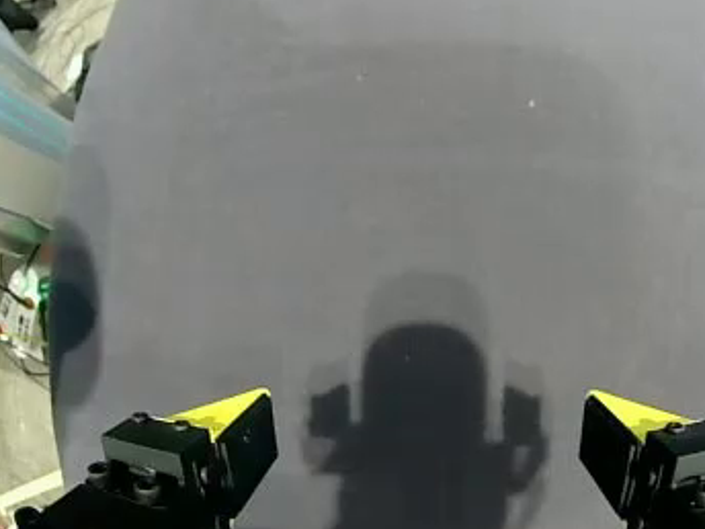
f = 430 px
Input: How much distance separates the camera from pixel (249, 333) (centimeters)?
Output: 25.0 centimeters
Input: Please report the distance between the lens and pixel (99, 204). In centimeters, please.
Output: 28.5 centimeters
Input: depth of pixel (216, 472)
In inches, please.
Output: 3.2 inches
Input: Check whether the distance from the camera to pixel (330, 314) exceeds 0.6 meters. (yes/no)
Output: no
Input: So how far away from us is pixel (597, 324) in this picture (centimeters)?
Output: 21.3 centimeters
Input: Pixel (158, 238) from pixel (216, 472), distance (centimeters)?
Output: 22.2 centimeters
